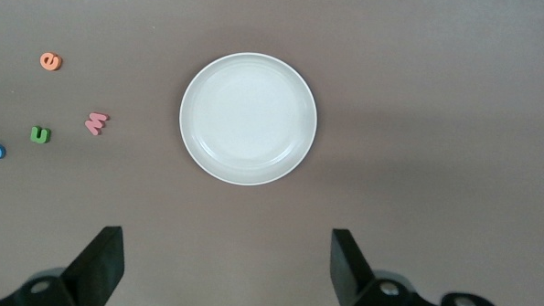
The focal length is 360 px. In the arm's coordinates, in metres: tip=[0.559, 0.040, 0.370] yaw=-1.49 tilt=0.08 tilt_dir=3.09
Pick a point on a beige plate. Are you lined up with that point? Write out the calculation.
Beige plate: at (249, 118)
Where the gripper would land: (246, 100)
Gap right in the image ≈ 0.004 m
Gap up in the image ≈ -0.028 m
Image right, in the arm's axes = (cos(yaw), sin(yaw)) = (cos(-1.49), sin(-1.49)) = (0.081, -0.997)
Image up, in the arm's axes = (-sin(yaw), cos(yaw)) = (0.997, 0.081)
Move = gap right × image right + gap up × image up = 0.004 × (0.081, -0.997) + (-0.028) × (0.997, 0.081) = (-0.028, -0.006) m
Target = tip + move = (0.559, 0.040) + (-0.028, -0.006) = (0.531, 0.034) m
Distance to move = √((-0.028)² + (-0.006)²) = 0.029 m
Lined up (within 0.02 m)? 0.029 ≥ 0.02, so no
